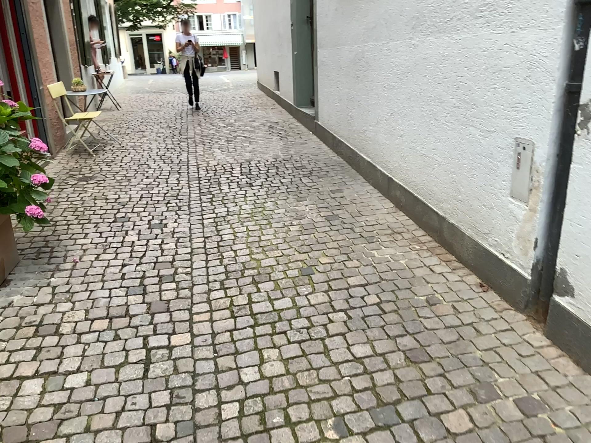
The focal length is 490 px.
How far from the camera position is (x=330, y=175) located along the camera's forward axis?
478 centimetres

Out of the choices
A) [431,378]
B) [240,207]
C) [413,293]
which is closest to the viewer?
[431,378]

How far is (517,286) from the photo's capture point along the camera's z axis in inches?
93.3

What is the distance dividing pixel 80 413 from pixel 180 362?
446 mm

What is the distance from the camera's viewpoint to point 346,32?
4.76 m

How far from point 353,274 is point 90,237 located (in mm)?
1912

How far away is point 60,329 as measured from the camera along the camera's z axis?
2.42m

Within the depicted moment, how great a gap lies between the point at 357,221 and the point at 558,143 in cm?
173

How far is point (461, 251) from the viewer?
113 inches

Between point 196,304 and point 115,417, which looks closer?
point 115,417

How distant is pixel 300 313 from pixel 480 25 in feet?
5.69

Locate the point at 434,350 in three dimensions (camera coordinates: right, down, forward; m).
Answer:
(0.63, 0.56, 2.14)

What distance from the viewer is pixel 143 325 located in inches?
97.0

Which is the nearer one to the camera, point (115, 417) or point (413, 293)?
point (115, 417)

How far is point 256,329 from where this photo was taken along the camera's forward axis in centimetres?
239

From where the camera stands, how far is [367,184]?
4457 mm

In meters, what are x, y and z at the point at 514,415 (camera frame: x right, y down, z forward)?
(0.81, 0.70, 1.77)

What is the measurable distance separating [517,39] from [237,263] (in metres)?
1.94

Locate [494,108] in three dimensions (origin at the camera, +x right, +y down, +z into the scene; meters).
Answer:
(1.02, -0.57, 2.45)

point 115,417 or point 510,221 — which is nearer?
point 115,417

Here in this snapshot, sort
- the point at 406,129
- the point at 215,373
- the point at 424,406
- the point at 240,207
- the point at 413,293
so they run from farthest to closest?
the point at 240,207, the point at 406,129, the point at 413,293, the point at 215,373, the point at 424,406

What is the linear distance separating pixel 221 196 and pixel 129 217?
0.82m

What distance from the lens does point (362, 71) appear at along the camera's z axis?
14.4 ft
